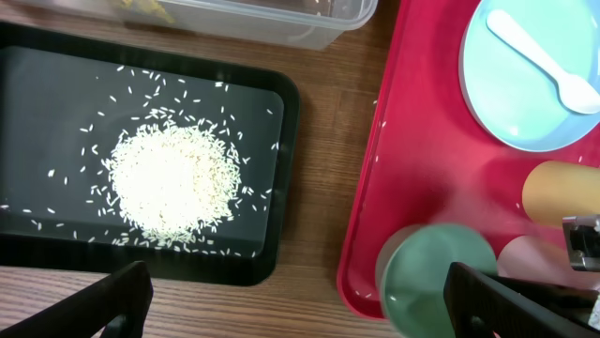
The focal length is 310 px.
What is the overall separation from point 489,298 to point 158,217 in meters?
0.279

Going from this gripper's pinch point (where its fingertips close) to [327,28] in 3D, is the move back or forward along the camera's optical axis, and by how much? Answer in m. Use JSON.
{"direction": "forward", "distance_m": 0.109}

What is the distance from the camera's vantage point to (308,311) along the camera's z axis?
0.321m

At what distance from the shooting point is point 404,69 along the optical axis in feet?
1.002

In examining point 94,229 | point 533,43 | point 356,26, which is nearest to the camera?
point 356,26

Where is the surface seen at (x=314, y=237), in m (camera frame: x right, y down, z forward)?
(0.015, 0.069, 0.313)

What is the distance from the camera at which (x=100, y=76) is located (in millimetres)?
266

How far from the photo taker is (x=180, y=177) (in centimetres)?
28.5

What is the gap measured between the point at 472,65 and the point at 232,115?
0.828ft

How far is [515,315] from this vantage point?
6.6 centimetres

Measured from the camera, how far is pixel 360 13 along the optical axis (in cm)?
19.2

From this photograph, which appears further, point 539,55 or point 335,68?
point 539,55

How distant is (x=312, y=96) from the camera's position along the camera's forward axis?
297mm

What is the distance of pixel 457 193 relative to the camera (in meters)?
0.328

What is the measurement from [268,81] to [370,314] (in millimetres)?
259

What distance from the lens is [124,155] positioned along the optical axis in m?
0.276

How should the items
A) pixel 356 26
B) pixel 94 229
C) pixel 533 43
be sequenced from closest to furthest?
pixel 356 26 → pixel 94 229 → pixel 533 43

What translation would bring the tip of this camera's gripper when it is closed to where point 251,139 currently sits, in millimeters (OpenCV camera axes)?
(-45, -63, 195)

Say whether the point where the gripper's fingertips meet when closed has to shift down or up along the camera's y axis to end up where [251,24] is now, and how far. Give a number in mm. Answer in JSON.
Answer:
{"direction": "up", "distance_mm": 141}

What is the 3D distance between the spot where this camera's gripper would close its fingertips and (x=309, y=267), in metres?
0.231

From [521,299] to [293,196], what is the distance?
0.243 meters

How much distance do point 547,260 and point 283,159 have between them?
28.2 cm

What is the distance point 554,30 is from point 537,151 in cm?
13.1

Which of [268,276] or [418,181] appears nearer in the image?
[268,276]

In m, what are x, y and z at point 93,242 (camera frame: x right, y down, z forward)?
(-0.193, 0.068, 0.282)

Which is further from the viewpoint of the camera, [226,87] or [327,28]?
[226,87]

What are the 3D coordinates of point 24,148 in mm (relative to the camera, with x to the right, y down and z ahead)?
(-242, -19, 265)
